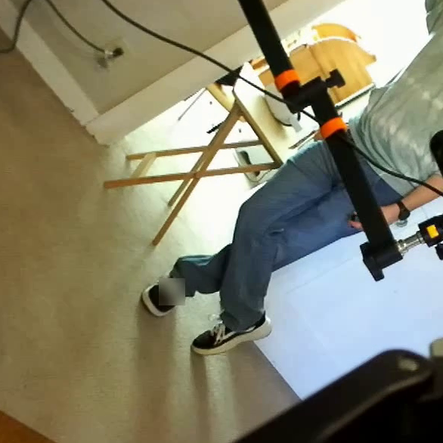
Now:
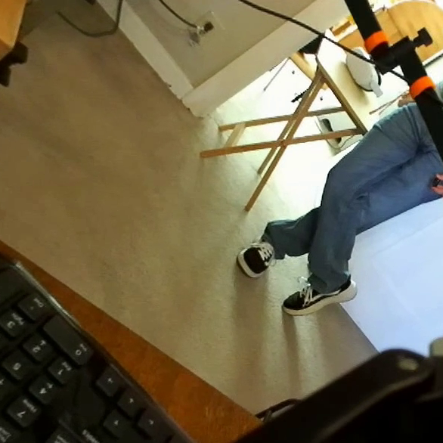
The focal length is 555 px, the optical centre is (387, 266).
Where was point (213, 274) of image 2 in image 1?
[114, 313]
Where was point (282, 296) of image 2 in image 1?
[191, 336]
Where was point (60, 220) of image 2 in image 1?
out of view
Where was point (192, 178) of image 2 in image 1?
[93, 209]
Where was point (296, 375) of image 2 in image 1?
[205, 421]
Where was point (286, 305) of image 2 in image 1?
[196, 345]
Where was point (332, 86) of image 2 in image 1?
[249, 119]
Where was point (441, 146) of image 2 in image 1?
[350, 187]
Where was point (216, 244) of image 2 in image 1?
[118, 281]
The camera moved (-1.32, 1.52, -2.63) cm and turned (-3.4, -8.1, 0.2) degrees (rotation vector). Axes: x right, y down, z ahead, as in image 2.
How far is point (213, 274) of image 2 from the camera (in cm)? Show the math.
In image 1: (114, 313)
Lens distortion: small
Without the rotation = (114, 313) rotated by (3.4, 8.1, -0.2) degrees = (206, 279)
Shift in x = 206 - 213 = -7 px, too small to triangulate
Depth by eye ≈ 190.6 cm
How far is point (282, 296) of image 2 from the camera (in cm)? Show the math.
In image 1: (191, 336)
Lens distortion: small
Without the rotation = (191, 336) rotated by (3.4, 8.1, -0.2) degrees = (277, 301)
Shift in x = 277 - 282 = -5 px, too small to triangulate
Depth by eye ≈ 225.9 cm
